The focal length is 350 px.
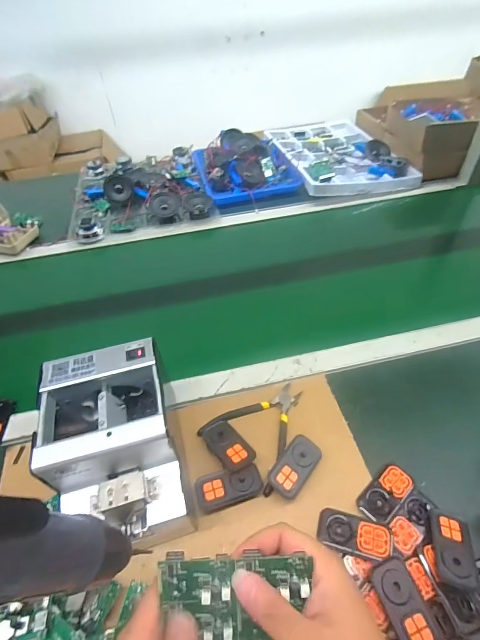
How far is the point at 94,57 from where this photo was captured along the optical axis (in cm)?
189.1

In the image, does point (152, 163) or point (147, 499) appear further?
point (152, 163)

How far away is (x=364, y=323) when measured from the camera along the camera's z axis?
121.6 cm

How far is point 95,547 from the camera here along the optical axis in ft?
0.536

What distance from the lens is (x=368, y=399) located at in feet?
1.647

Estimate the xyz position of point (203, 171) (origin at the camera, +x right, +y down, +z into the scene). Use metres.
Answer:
(-0.098, -0.405, 0.950)

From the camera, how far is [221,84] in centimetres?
215.5

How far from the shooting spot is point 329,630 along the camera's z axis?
0.217 metres

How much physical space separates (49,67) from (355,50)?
66.58 inches

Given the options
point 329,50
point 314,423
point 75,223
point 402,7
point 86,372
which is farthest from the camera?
point 329,50

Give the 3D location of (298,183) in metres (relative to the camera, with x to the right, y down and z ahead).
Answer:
(0.151, -0.352, 0.899)

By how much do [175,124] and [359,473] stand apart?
7.856 ft

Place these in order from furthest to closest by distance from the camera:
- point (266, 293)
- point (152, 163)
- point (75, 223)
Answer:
point (266, 293) → point (152, 163) → point (75, 223)

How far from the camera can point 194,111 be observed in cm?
224.6

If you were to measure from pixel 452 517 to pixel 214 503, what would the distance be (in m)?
0.264

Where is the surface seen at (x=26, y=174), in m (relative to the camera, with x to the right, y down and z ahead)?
(-1.126, -0.764, 1.836)

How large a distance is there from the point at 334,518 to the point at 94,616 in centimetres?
26.2

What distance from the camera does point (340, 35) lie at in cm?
197.0

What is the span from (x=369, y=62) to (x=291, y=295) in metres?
1.720

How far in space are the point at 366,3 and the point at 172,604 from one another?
253.9 centimetres

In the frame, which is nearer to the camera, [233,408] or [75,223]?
[233,408]

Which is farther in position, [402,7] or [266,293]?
[402,7]

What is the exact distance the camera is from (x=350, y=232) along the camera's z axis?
113.5 cm
